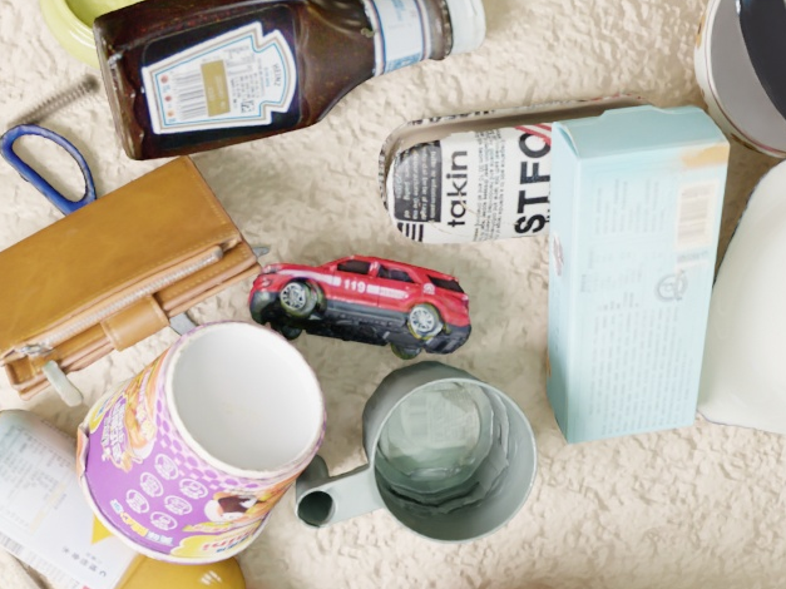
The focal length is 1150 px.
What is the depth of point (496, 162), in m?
0.59
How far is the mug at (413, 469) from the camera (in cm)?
61.2
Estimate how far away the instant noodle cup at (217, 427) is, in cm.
57.7
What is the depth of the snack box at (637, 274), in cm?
60.1
